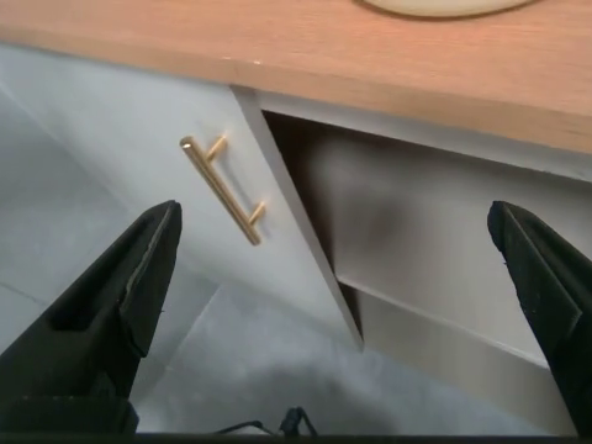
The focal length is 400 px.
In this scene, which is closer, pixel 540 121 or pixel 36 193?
pixel 540 121

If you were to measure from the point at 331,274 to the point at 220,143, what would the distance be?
25.4 cm

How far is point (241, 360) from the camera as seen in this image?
963 millimetres

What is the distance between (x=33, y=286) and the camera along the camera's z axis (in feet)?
2.150

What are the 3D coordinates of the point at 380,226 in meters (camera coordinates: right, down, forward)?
(0.120, 0.006, 0.573)

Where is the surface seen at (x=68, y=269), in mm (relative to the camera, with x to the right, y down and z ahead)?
(-385, 80, 693)

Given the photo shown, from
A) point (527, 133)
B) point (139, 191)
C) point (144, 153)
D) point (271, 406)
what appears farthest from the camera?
point (271, 406)

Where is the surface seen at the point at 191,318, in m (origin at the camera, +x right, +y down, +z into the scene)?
(-0.261, 0.243, 1.022)

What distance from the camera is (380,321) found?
76.0cm

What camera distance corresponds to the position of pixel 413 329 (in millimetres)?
732

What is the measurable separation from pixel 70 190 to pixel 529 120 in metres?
0.669

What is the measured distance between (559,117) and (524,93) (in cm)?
2.0

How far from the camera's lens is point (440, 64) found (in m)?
0.197

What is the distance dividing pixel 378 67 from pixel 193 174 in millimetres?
278

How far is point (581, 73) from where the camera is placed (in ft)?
0.554

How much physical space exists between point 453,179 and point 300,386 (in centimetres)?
57.2

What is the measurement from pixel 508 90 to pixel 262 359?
34.68 inches

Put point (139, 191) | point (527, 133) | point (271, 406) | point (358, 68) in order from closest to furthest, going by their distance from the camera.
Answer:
point (527, 133), point (358, 68), point (139, 191), point (271, 406)

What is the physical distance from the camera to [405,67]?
20.3 centimetres

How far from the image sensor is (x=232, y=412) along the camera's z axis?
90.6 cm

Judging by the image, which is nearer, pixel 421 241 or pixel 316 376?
pixel 421 241

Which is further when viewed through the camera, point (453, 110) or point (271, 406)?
point (271, 406)

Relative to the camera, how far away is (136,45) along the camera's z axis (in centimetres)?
29.8
